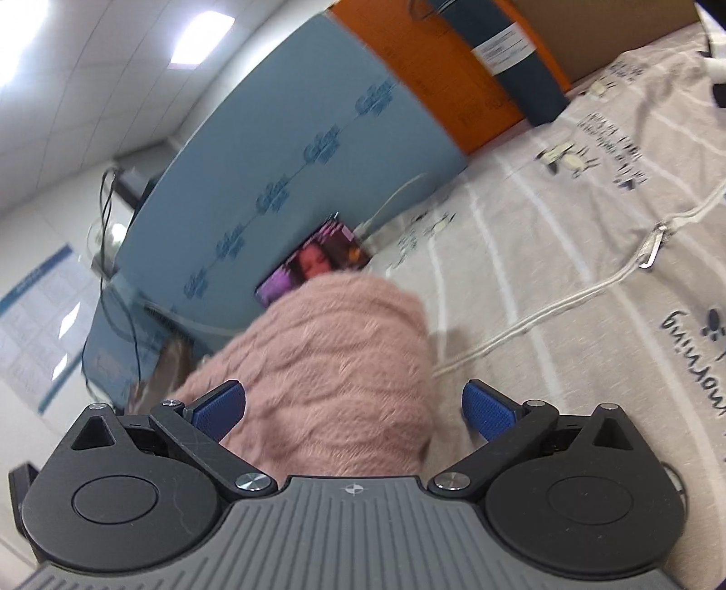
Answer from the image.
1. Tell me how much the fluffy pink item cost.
Can't tell from the photo.
2. Report the depth value at the spot at column 85, row 149. A rough figure will do.
210 cm
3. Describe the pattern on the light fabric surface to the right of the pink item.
It has pale stripes along with printed lettering and small drawings.
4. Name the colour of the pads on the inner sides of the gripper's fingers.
The pads are blue.
